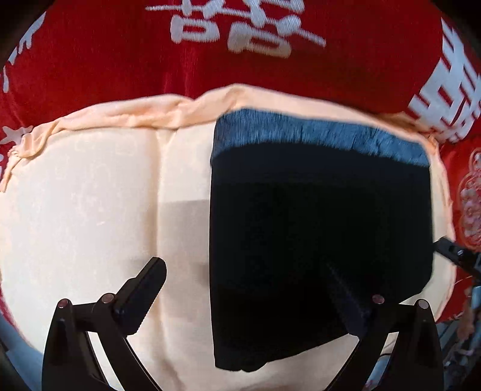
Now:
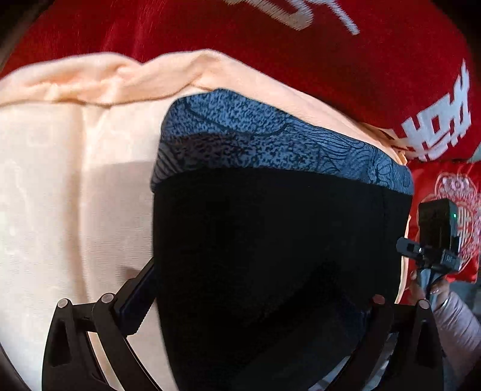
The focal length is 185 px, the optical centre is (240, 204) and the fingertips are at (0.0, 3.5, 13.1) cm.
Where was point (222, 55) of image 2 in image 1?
[246, 86]
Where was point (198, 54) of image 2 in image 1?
[229, 88]
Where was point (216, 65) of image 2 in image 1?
[243, 93]
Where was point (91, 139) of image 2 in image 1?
[165, 153]
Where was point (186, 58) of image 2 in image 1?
[222, 92]
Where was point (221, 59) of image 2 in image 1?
[245, 89]
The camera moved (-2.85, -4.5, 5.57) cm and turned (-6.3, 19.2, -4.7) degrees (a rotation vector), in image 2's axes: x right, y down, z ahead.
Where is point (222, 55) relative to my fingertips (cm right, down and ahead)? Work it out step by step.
In image 1: (246, 86)
Lens distortion: too large to triangulate
Depth by eye ≈ 12.3 cm
Right of the camera ≈ -1.6 cm
Down from the camera ≈ -13.1 cm
From the fingertips = (right, down, depth) - fingertips = (-1.6, -13.1, 12.3) - (0.0, 3.5, 13.1) = (-1.6, -16.6, -0.8) cm
Would the fingertips close on that exact spot? no
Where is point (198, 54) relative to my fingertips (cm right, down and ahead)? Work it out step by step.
In image 1: (229, 88)
Lens distortion: too large to triangulate
Depth by eye ≈ 11.5 cm
Right of the camera ≈ -3.6 cm
Down from the camera ≈ -12.7 cm
From the fingertips = (right, down, depth) - fingertips = (-3.6, -12.7, 11.5) - (0.0, 3.5, 13.1) = (-3.6, -16.2, -1.6) cm
Would the fingertips close on that exact spot? no
